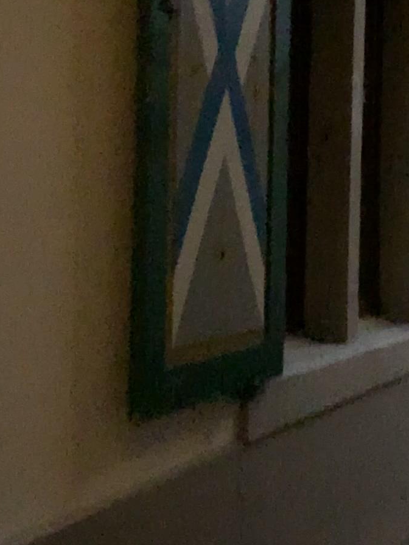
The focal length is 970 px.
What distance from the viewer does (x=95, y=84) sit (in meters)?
2.00

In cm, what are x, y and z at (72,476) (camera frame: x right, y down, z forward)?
(-27, 41, 199)

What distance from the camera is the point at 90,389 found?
2.03 meters

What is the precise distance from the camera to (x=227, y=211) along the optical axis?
2404 mm

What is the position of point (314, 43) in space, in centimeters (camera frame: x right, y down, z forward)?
(40, -82, 346)

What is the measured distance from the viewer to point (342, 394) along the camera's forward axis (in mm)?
3238

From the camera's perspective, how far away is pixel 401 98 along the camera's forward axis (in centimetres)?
421

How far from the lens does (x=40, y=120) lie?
1.85 metres

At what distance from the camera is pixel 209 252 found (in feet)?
7.71

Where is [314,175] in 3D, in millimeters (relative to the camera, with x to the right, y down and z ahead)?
(395, -349, 3469)

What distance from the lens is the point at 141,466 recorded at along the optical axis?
7.26ft

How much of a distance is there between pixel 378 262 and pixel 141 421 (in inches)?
87.6

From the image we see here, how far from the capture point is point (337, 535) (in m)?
3.23
